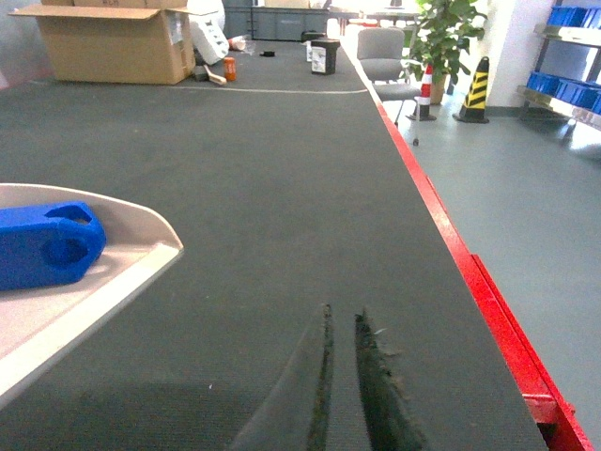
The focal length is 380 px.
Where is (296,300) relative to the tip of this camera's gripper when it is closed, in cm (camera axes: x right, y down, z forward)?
(-2.2, 5.5, 33.6)

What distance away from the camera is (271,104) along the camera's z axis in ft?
3.956

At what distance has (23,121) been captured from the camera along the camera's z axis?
1003 millimetres

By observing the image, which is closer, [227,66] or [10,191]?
[10,191]

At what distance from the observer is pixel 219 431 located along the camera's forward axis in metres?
0.305

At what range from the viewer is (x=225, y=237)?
0.548 metres

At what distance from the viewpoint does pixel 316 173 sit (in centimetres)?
76.3

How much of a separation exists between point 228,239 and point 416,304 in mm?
273

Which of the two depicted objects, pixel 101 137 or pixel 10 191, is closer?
pixel 10 191

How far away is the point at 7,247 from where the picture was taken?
244 mm

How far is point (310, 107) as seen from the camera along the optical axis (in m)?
1.192

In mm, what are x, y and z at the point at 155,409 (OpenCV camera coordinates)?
(-131, 151, 321)

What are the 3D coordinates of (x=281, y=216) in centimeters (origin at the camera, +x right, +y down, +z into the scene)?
(-4.3, -2.7, 60.7)

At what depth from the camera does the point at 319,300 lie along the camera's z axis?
43.9 centimetres

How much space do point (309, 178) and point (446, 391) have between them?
49.0 cm

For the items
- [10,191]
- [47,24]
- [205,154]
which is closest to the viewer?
[10,191]

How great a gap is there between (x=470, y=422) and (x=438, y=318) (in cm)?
12.1

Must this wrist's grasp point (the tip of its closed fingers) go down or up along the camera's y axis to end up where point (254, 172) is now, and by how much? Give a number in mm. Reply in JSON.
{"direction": "up", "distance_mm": 146}

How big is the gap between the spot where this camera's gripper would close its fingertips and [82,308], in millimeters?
198

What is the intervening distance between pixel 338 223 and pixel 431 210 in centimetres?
17.0

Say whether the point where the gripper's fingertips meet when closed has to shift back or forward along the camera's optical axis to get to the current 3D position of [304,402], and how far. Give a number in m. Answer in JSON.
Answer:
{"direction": "back", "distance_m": 0.035}

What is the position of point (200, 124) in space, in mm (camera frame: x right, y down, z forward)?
(-292, -297, 1020)

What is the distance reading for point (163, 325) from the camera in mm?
397

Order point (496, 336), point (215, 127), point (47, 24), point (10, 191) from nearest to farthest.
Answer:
point (10, 191) → point (496, 336) → point (215, 127) → point (47, 24)

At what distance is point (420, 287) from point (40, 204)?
39.6 cm

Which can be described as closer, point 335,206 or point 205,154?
point 335,206

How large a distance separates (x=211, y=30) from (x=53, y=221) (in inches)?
76.36
